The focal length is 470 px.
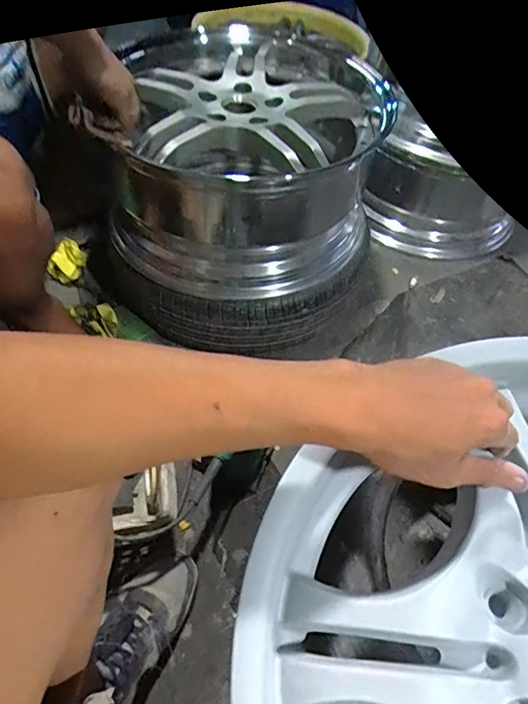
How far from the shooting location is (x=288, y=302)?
2.662 ft

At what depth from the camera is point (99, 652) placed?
1.687 feet

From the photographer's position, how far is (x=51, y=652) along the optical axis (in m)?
0.277

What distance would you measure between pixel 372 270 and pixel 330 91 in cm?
39.1

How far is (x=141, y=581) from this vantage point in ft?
1.998

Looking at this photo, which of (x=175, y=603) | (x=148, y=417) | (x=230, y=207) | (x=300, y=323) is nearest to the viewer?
(x=148, y=417)

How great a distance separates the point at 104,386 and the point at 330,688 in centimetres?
24.2

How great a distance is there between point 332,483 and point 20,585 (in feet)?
0.744

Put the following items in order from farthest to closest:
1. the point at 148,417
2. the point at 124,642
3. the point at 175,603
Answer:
the point at 175,603
the point at 124,642
the point at 148,417

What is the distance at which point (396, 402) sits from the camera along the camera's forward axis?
273 millimetres

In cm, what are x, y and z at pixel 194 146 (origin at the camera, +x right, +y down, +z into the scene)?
(-10.5, -30.9, 70.7)

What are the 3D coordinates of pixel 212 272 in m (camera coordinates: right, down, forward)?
(-0.095, -0.147, 0.862)

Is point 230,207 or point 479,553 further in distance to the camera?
point 230,207

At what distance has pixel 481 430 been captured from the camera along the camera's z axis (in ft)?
0.940

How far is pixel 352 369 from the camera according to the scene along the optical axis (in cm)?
27.8

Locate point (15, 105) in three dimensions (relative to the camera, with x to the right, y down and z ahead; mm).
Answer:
(-384, -381, 724)

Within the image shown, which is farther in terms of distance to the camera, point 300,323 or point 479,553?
point 300,323

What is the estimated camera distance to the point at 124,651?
1.722 ft

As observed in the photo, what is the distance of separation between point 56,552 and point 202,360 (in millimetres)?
134

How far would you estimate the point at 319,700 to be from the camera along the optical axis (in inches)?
11.70

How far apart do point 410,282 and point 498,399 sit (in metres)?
0.792

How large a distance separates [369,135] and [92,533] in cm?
74.3

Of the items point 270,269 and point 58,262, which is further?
point 58,262
